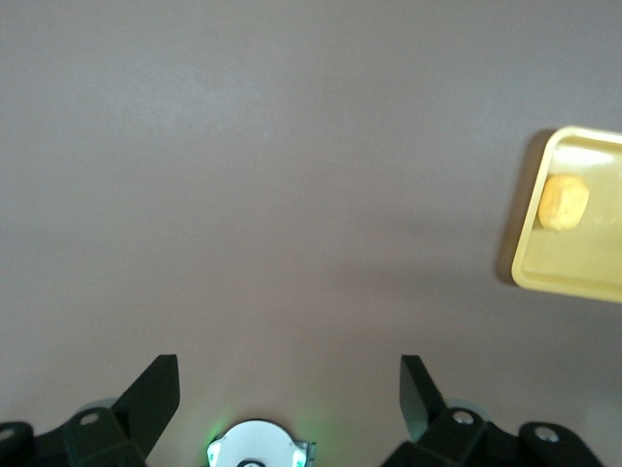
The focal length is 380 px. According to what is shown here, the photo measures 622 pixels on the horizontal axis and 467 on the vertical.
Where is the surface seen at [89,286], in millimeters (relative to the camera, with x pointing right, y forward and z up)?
(-394, 658, -86)

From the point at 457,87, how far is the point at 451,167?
0.403 feet

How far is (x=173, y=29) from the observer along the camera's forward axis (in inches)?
22.05

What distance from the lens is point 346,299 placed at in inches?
25.81

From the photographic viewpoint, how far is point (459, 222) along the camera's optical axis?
0.62 metres

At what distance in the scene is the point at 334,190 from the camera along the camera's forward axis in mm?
614

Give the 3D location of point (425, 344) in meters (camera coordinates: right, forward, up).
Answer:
(0.199, 0.673, -0.192)

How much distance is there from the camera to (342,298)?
2.150 feet

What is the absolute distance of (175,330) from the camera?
675 millimetres

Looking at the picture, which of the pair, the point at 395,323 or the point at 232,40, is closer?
the point at 232,40

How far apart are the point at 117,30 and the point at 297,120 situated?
0.30 meters

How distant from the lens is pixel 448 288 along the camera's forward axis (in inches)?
25.57

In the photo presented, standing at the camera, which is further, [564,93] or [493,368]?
[493,368]

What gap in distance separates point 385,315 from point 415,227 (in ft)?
0.54

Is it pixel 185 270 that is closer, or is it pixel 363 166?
pixel 363 166

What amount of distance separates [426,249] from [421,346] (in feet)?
0.59

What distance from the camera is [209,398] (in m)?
0.70
